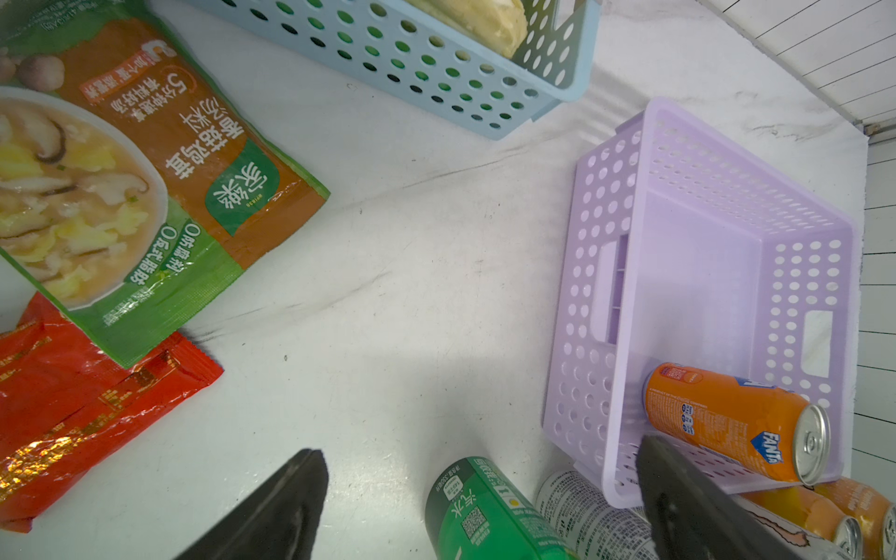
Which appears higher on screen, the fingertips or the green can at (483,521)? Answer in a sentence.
The fingertips are higher in the picture.
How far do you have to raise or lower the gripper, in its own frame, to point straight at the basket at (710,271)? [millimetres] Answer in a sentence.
The gripper's vertical error to the basket at (710,271), expressed in its own frame, is 66 millimeters down.
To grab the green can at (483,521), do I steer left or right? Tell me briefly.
The green can at (483,521)? right.
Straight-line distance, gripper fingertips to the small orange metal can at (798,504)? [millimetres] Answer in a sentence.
The small orange metal can at (798,504) is 360 millimeters away.
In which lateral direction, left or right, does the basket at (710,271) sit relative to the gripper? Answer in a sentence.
That's right.
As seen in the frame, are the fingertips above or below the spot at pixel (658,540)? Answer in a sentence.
The fingertips appear above the spot at pixel (658,540) in the frame.
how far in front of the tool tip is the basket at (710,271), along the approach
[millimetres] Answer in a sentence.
It's 267 millimeters.
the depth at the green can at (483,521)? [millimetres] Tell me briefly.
Roughly 179 millimeters from the viewpoint.
